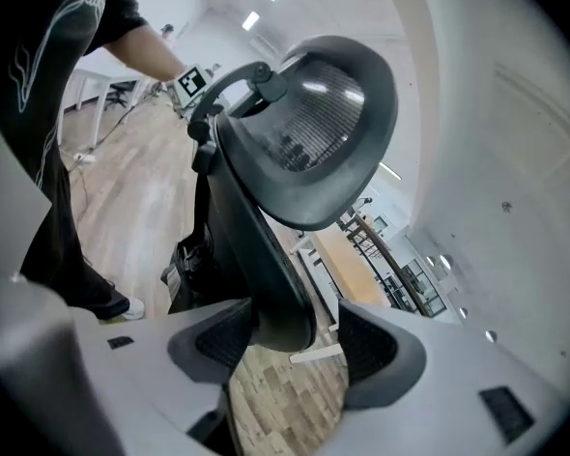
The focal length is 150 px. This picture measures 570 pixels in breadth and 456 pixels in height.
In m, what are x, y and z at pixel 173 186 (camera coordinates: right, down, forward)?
(-1.215, -0.441, 1.351)

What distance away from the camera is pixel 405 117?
231.5 centimetres

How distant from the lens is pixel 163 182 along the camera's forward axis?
128.9 cm

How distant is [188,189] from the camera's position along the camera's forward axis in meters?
1.495

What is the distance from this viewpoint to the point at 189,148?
2032mm

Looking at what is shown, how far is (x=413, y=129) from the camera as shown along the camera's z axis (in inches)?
96.26

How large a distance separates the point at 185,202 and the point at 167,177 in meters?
0.425

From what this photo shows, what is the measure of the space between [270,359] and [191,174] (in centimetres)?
218.0

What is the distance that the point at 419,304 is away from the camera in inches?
37.39

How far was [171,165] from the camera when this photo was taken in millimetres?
1510

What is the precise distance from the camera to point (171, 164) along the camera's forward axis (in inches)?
60.08

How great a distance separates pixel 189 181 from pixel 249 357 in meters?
1.905

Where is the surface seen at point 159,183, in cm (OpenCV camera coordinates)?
(-132.0, -46.7, 124.5)

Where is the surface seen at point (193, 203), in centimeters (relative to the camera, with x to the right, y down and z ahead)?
(-98.1, -26.2, 142.5)

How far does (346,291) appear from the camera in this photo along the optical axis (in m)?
0.755
